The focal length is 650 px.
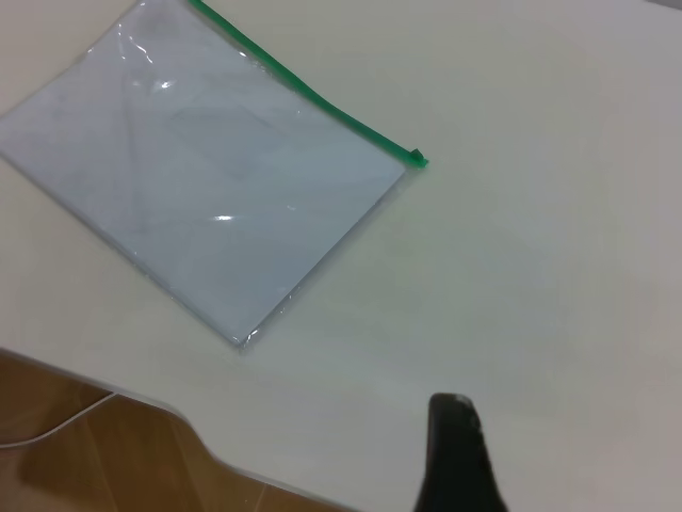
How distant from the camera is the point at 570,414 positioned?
1.536ft

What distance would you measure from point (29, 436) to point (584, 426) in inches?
43.30

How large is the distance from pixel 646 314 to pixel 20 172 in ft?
1.700

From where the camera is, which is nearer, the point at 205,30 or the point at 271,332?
the point at 271,332

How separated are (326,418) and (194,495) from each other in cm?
84.0

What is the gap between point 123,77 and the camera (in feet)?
1.952

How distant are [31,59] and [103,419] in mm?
834

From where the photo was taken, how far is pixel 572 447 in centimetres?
45.7

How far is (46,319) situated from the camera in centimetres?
48.5

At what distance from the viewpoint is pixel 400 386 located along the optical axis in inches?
18.56

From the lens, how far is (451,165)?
0.569m

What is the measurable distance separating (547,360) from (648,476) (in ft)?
0.330

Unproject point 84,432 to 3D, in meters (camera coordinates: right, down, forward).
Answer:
(-0.475, 0.325, 1.242)

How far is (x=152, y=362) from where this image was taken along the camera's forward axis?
472mm

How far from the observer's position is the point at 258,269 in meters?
0.511

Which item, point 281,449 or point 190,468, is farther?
point 190,468

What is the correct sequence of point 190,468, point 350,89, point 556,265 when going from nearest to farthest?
point 556,265, point 350,89, point 190,468

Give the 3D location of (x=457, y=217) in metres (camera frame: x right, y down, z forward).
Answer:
(0.103, -0.037, 0.544)

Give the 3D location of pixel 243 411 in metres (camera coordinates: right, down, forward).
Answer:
(-0.065, 0.106, 0.458)

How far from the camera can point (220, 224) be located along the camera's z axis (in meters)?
0.528

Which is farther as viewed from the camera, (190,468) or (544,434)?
(190,468)

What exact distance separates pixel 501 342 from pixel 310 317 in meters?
0.146

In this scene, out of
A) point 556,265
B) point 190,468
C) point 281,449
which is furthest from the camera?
point 190,468
